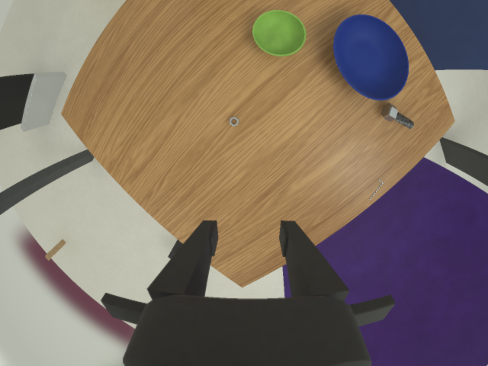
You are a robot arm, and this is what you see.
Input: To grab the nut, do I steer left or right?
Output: left
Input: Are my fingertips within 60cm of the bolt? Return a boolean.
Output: true
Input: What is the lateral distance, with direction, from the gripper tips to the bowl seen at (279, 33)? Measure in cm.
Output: 5.4 right
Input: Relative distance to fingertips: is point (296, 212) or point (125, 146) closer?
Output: point (296, 212)
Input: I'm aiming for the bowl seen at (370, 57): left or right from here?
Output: right
